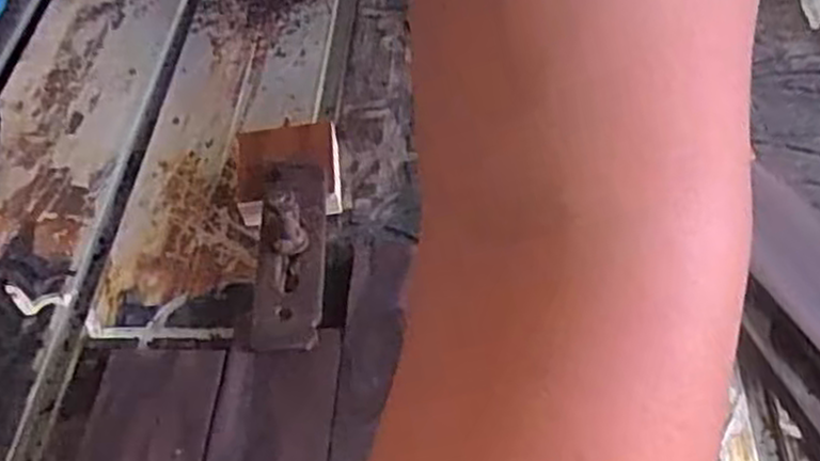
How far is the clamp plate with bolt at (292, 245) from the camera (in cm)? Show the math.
Edges: (299, 164), (283, 350)
True span ≈ 8.4 cm
Span in pixels = √((299 − 283)² + (350 − 164)²) = 187 px
Focal length ≈ 830 px
Depth = focal length × true span / span in pixels = 830 × 8.4 / 187 = 37.3 cm
